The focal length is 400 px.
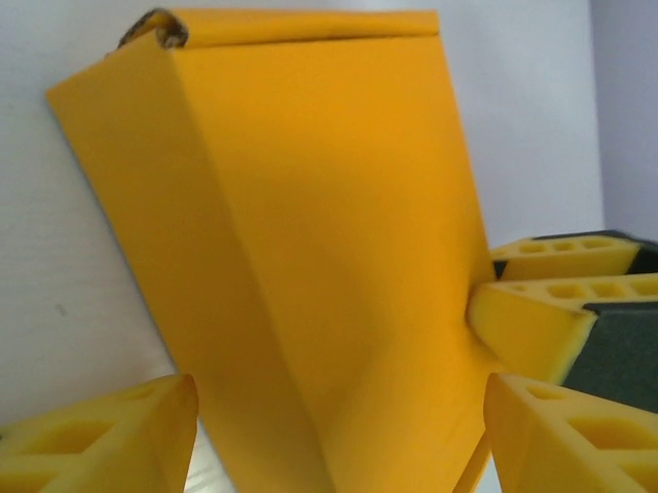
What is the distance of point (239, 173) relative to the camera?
7.2 centimetres

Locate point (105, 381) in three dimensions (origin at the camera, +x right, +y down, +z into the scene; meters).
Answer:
(-0.051, 0.031, 0.092)

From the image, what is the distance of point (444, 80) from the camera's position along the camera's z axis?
0.129 meters

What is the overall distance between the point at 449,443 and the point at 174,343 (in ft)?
0.305

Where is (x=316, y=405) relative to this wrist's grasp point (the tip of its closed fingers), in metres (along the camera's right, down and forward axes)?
(-0.004, -0.002, -0.010)

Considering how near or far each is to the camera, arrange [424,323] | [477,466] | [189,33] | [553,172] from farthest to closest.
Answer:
[553,172]
[477,466]
[424,323]
[189,33]

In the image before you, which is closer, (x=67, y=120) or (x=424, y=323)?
(x=67, y=120)

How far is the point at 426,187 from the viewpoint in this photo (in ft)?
0.391

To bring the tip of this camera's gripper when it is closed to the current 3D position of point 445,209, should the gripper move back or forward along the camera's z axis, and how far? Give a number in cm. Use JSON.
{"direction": "forward", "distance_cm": 3.4}

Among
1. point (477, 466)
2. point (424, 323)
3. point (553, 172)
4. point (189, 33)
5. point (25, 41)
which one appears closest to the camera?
point (189, 33)

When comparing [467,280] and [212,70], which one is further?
[467,280]

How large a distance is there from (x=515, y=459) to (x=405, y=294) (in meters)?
0.046

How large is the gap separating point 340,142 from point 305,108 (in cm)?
1.2

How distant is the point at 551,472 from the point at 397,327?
0.048 metres

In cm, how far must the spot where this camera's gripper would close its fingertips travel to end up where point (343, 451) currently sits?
1.2

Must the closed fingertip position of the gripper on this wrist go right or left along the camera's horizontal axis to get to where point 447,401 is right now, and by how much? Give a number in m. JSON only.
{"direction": "right", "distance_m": 0.037}

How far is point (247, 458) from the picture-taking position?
103 mm

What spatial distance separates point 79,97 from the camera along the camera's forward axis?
7.7 centimetres

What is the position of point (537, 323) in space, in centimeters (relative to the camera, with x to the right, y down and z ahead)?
(5.9, 2.1, 11.2)

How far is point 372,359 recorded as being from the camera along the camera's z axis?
0.100 m

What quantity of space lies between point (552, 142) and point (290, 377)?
38.5 centimetres

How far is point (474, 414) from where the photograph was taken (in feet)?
0.475

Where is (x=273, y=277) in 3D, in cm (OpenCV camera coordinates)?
(-1.0, 0.6, 7.7)

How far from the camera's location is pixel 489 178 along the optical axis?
0.861 ft

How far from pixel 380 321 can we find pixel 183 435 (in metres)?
0.052

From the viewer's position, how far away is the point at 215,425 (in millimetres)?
103

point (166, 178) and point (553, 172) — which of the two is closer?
point (166, 178)
